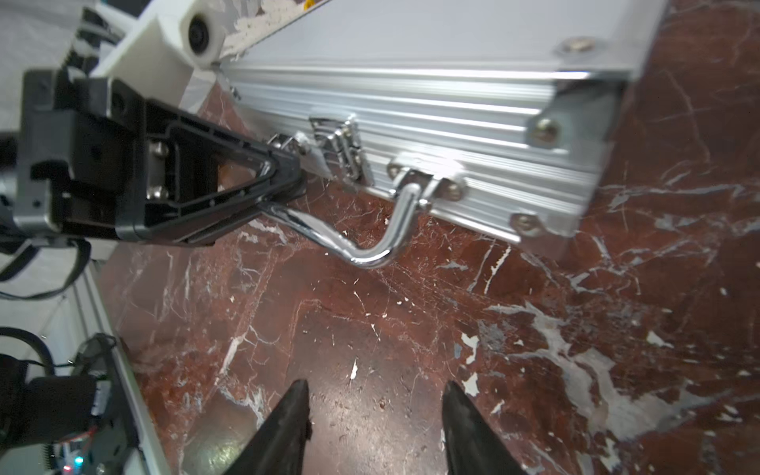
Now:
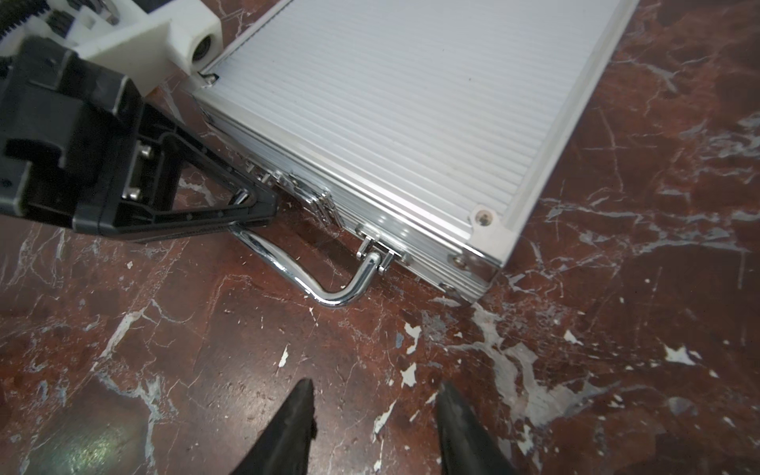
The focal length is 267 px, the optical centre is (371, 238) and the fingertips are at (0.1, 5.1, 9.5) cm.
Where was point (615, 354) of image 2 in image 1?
[721, 357]
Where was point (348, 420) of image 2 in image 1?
[416, 429]
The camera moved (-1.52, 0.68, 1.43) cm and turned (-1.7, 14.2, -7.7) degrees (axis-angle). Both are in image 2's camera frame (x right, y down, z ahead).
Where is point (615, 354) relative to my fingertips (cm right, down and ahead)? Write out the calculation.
Match in image 1: (721, 357)
Lens distortion: small
Without the rotation = (721, 357) rotated by (1.7, -14.2, 7.7) degrees = (568, 354)
Parallax in x = 568 − 615 = -47 px
Pixels from centre = 568 − 371 = 197 px
Depth = (focal length × move right − pixels from centre × move ahead) ÷ parallax = (267 × (-1.52) − 197 × 1.43) ÷ (-47) = (-405.84 − 281.71) ÷ (-47) = -687.55 ÷ (-47) = 14.6 cm
Right of the camera ≈ 13.4 cm
Down from the camera ≈ 5.9 cm
Offset = (right, down, depth) − fingertips = (13.4, 5.9, 14.6) − (0.1, 5.1, 9.5) = (13.3, 0.8, 5.1) cm
Between the fingers? no
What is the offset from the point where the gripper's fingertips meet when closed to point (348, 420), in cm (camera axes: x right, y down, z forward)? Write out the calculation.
Match in image 1: (416, 429)
Lens distortion: small, but non-square pixels can throw off triangulation
Depth by eye ≈ 16.0 cm
Right of the camera ≈ -1.3 cm
Down from the camera ≈ 10.2 cm
Offset = (right, down, depth) − fingertips = (-1.3, 10.2, 16.0) − (0.1, 5.1, 9.5) = (-1.4, 5.1, 6.5) cm
Between the fingers? no
